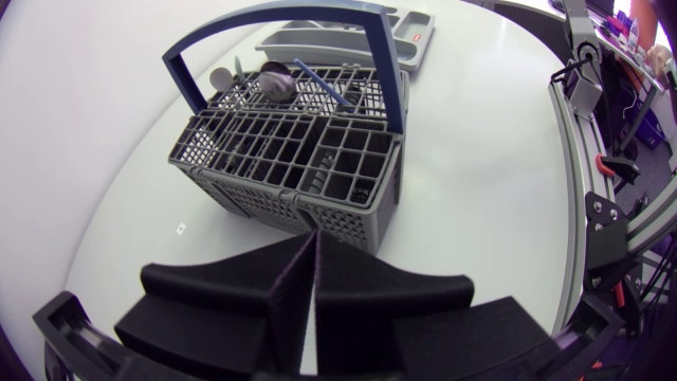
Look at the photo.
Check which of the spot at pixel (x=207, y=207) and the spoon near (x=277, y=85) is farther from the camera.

spot at pixel (x=207, y=207)

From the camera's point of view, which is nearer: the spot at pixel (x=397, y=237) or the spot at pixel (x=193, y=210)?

spot at pixel (x=397, y=237)

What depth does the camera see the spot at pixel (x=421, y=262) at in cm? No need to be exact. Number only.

22

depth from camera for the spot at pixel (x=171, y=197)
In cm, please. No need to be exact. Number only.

35

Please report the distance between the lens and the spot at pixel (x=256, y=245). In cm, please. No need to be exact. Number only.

27

